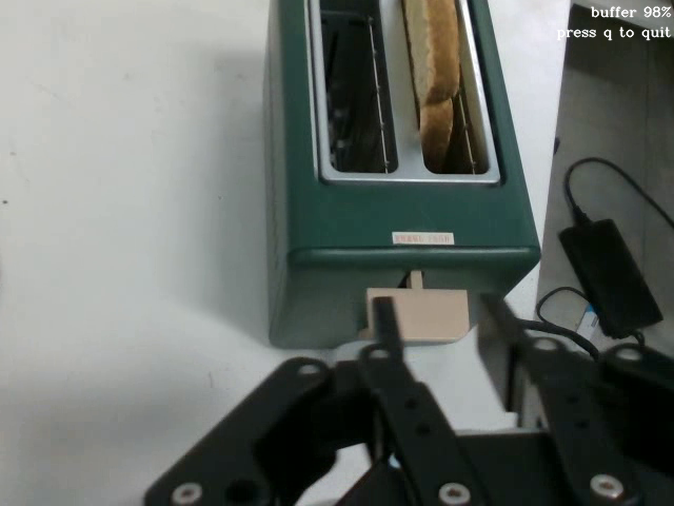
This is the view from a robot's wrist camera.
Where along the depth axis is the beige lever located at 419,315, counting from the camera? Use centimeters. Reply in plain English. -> Maybe 30.3 centimeters.
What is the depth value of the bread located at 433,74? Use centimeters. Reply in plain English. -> 30.3 centimeters.
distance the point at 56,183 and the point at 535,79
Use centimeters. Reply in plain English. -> roughly 40.9 centimeters
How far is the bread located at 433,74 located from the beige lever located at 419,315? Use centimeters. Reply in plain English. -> It's about 11.5 centimeters.
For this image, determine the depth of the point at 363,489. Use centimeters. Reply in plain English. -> Depth: 10.4 centimeters.
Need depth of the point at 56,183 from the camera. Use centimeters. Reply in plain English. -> Roughly 45.9 centimeters.
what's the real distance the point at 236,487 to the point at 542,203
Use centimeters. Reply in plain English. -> approx 45.4 centimeters
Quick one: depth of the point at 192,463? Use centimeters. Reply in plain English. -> About 11.0 centimeters from the camera.
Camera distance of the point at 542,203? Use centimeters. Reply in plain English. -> About 51.5 centimeters from the camera.
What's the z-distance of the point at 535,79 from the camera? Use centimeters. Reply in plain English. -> The point at 535,79 sits about 57.4 centimeters away.
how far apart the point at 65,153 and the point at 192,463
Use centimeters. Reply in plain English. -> I'd say 41.4 centimeters.
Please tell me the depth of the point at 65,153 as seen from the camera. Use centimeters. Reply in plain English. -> The point at 65,153 sits about 47.0 centimeters away.
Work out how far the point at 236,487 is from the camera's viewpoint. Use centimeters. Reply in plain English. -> 10.5 centimeters.
